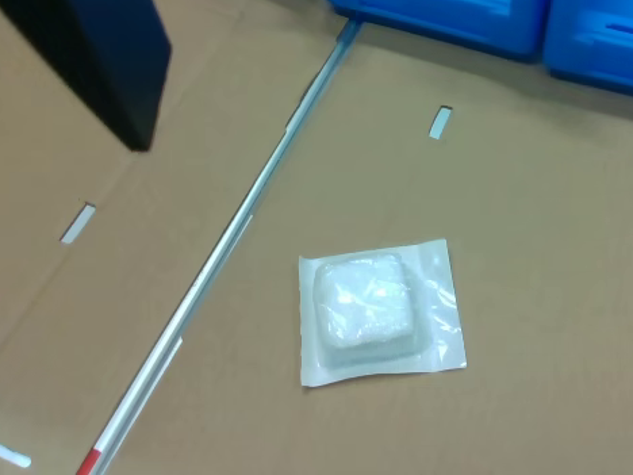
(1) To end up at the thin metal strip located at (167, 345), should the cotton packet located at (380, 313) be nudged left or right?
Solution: Left
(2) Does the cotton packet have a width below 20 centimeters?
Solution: Yep
